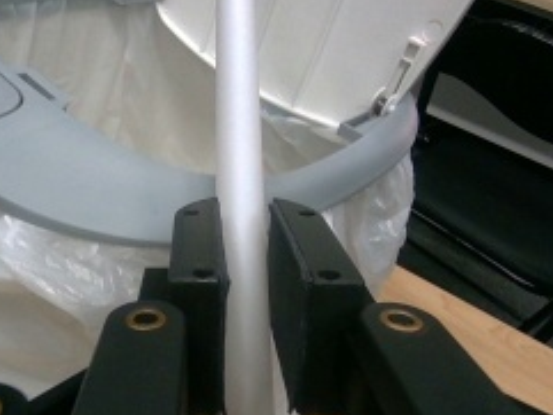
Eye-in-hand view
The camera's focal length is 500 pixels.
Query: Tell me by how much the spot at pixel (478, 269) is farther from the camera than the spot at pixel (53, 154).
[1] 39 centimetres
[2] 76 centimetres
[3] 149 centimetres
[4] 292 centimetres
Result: 3
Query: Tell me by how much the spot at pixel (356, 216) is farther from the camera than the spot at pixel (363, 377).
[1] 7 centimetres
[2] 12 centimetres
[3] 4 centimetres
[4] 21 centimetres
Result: 2
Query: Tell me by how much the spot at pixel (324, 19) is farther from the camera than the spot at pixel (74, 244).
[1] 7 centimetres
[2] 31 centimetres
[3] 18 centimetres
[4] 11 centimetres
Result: 4
